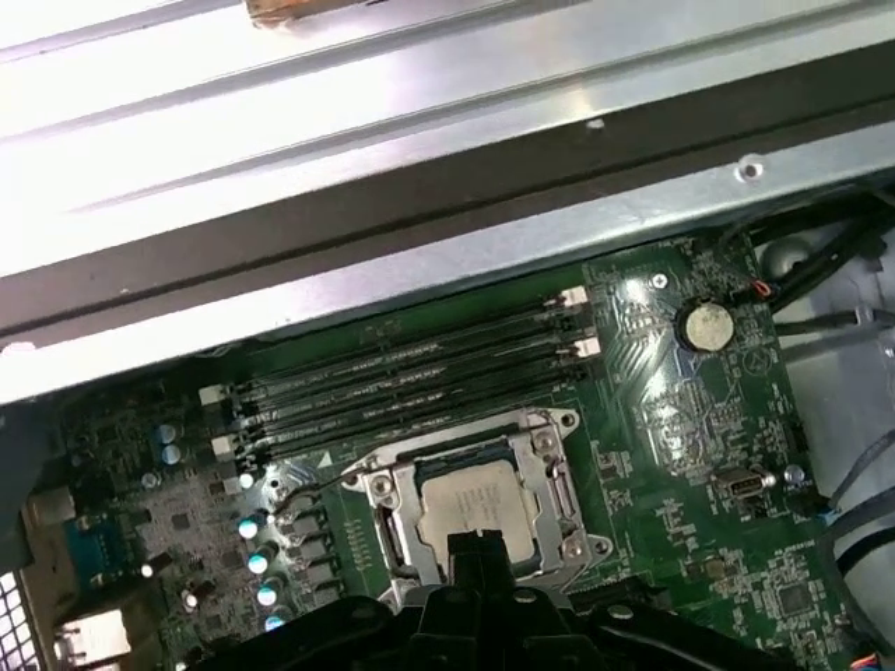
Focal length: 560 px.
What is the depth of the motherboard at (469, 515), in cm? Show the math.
Actual size: about 28.1 cm
Opposite edges: (141, 587), (805, 443)
Size in pixels = sqrt((805 - 141)^2 + (587 - 443)^2) = 679 px
Distance = focal length * actual size / size in pixels = 560 * 28.1 / 679 = 23.2 cm
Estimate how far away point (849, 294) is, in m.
0.251
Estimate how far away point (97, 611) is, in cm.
20.5
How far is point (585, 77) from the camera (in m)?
0.258
